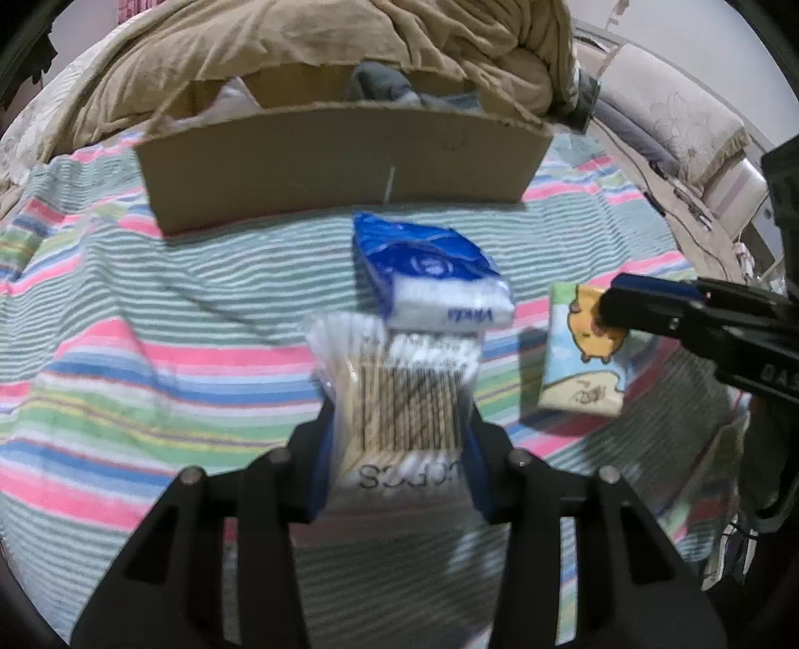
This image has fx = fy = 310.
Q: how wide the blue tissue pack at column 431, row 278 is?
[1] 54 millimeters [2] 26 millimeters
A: 1
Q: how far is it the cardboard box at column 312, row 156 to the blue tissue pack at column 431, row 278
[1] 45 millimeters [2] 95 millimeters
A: 2
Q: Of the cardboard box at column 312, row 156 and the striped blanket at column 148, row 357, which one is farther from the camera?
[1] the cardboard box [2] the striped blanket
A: 1
